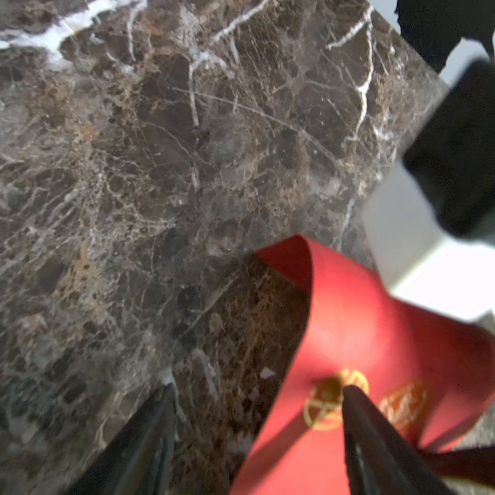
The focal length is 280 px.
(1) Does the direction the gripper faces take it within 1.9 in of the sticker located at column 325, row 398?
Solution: Yes
